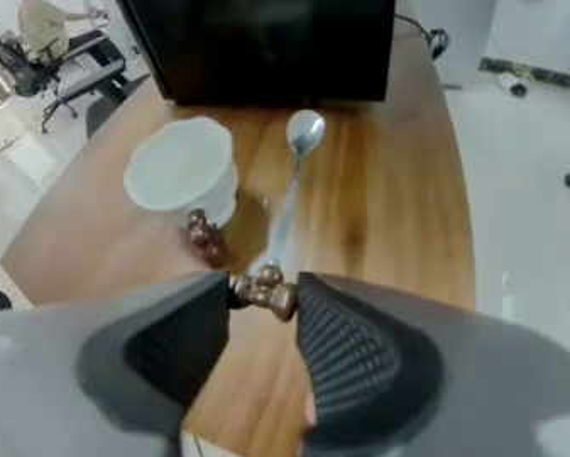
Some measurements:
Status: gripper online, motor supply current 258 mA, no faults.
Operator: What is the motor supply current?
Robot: 258 mA
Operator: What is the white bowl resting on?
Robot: The white bowl is on the wooden table.
Operator: What's the distance to the cup at 181,168 from the camera position?
Robot: approximately 0.247 m
Operator: Find the depth of point 109,121.
Robot: approximately 0.399 m
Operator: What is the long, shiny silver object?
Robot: A metal spoon
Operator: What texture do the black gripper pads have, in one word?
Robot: Ridged
